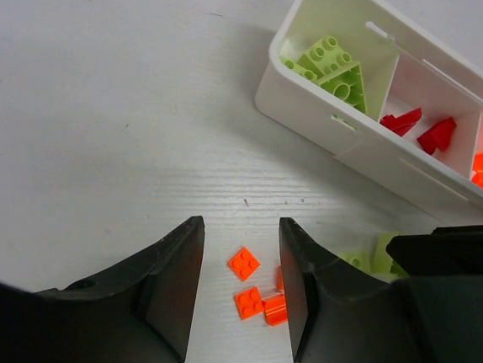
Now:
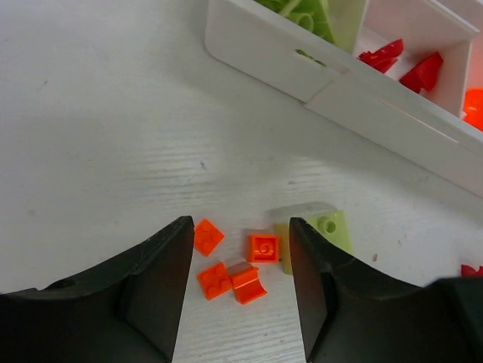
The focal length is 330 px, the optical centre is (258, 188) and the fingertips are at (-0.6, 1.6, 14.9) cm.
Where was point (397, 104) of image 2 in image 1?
[414, 164]
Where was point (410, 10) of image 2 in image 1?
[429, 84]
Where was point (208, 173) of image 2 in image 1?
[249, 209]
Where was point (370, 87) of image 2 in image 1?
[392, 148]
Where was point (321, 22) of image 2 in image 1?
[357, 92]
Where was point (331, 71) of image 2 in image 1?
[358, 132]
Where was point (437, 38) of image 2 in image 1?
[451, 107]
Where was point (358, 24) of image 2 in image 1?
[384, 93]
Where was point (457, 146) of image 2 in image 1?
[465, 202]
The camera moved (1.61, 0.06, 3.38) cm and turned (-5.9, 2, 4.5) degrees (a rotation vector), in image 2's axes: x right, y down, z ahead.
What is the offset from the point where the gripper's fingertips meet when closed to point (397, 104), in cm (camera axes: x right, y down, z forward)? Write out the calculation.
In image 1: (414, 164)
Lens distortion: small
Without the rotation = (414, 164) rotated by (5.9, -2, -4.5) degrees = (399, 118)
Shift in y = 118 - 104 = 14 px
Pixels from centre = 118 - 188 = -70 px
Depth = (focal length * move down - pixels from centre * move ahead) / shift = (330 * 0.06 - (-70) * 3.38) / 14 = (19.8 - (-236.6)) / 14 = 256.4 / 14 = 18.3 cm
Right of the camera = (x - centre x) * depth / focal length = (397 - 258) * 18.3 / 330 = 7.7 cm
Down from the camera = (y - centre y) * depth / focal length = (104 - 188) * 18.3 / 330 = -4.7 cm
From the fingertips = (right, down, depth) - fingertips = (7.7, -4.7, 18.3) - (-0.6, 1.6, 14.9) = (8.3, -6.3, 3.4) cm
Would the fingertips close on that exact spot? no
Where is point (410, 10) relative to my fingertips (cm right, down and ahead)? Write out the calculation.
In image 1: (429, 84)
Lens distortion: small
Without the rotation = (429, 84) rotated by (5.9, -2, -4.5) degrees = (411, 34)
Shift in y = 34 - 10 = 24 px
Pixels from centre = 34 - 188 = -154 px
Depth = (focal length * move down - pixels from centre * move ahead) / shift = (330 * 0.06 - (-154) * 3.38) / 24 = (19.8 - (-520.52)) / 24 = 540.32 / 24 = 22.5 cm
Right of the camera ~ 10.5 cm
Down from the camera ~ -12.3 cm
From the fingertips = (right, down, depth) - fingertips = (10.5, -12.3, 22.5) - (-0.6, 1.6, 14.9) = (11.1, -13.9, 7.6) cm
Would the fingertips close on that exact spot? no
